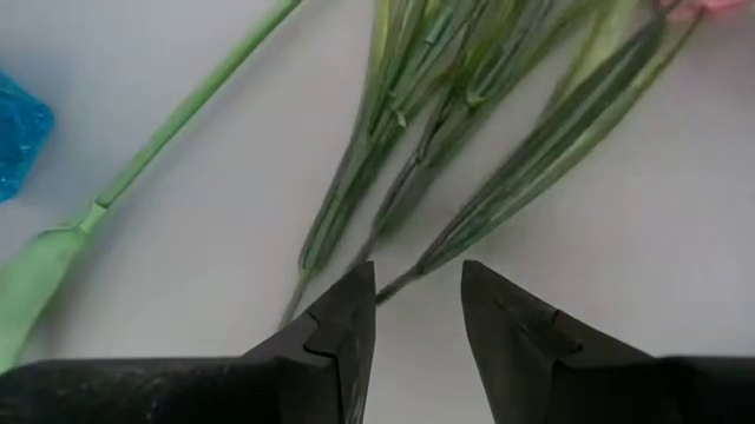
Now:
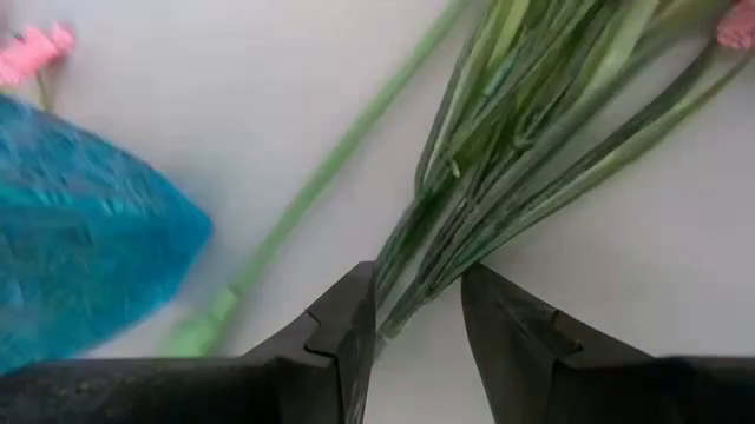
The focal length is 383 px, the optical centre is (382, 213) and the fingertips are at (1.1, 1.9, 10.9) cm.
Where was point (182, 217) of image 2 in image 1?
[13, 103]
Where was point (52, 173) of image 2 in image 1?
out of view
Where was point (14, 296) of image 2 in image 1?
out of view
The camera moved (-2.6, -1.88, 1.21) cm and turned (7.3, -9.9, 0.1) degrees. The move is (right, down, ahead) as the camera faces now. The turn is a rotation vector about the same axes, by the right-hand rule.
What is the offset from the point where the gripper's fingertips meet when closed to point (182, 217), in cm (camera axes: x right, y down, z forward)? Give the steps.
Match in image 1: (13, 103)
Lens distortion: small
Corrected for the turn = (13, 103) rotated by (-7.3, 9.9, -0.1) degrees = (130, 165)
Shift in x = 130 - 182 = -52 px
Pixels from centre = 130 - 382 = -252 px
Depth = (focal length * move right - pixels from centre * move ahead) / shift = (383 * (-2.6) - (-252) * 1.21) / (-52) = (-995.8 - (-304.92)) / (-52) = -690.88 / (-52) = 13.3 cm
Right of the camera = (x - centre x) * depth / focal length = (182 - 382) * 13.3 / 383 = -6.9 cm
Down from the camera = (y - centre y) * depth / focal length = (217 - 213) * 13.3 / 383 = 0.1 cm
From the fingertips = (right, down, depth) - fingertips = (-6.9, 0.1, 13.3) - (1.1, 1.9, 10.9) = (-8.0, -1.8, 2.4) cm
Would closing now pinch that exact spot? no
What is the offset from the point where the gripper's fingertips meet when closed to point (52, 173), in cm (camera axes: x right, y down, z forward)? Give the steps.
Match in image 1: out of view, so can't triangulate
Depth by eye ~ 9.1 cm
Right of the camera = (x - centre x) * depth / focal length = (52 - 382) * 9.1 / 383 = -7.8 cm
Down from the camera = (y - centre y) * depth / focal length = (173 - 213) * 9.1 / 383 = -1.0 cm
From the fingertips = (right, down, depth) - fingertips = (-7.8, -1.0, 9.1) - (1.1, 1.9, 10.9) = (-8.9, -2.9, -1.8) cm
Would closing now pinch that exact spot? no
